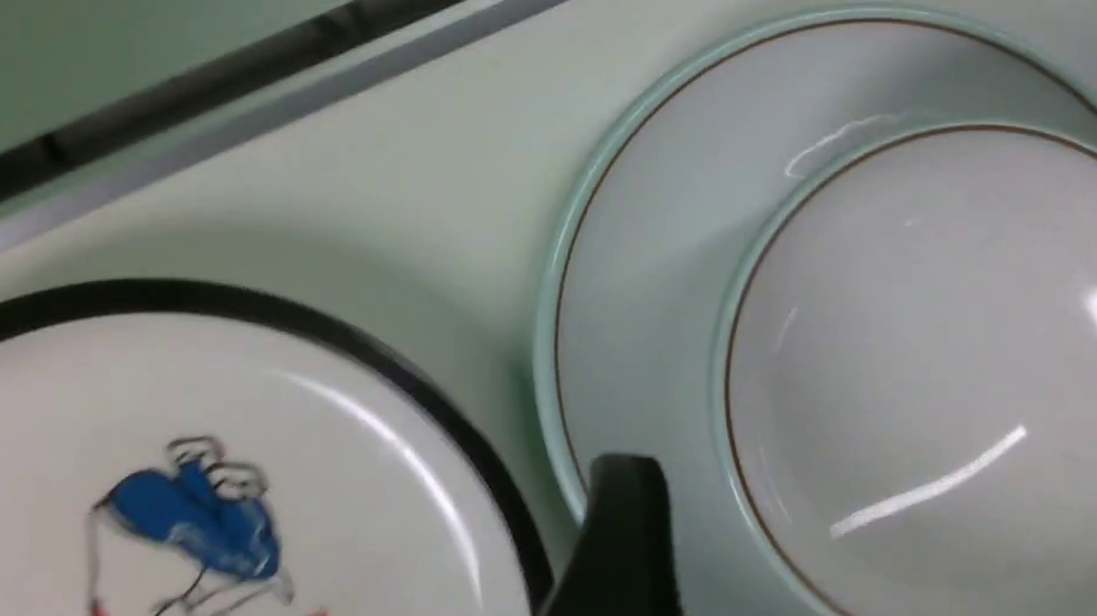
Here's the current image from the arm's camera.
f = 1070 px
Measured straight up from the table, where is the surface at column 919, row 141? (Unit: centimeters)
4.9

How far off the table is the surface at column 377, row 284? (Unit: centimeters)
0.0

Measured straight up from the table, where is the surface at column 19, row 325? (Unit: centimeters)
2.1

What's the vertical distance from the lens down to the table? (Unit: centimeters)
27.9

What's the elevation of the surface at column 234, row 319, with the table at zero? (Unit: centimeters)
2.3

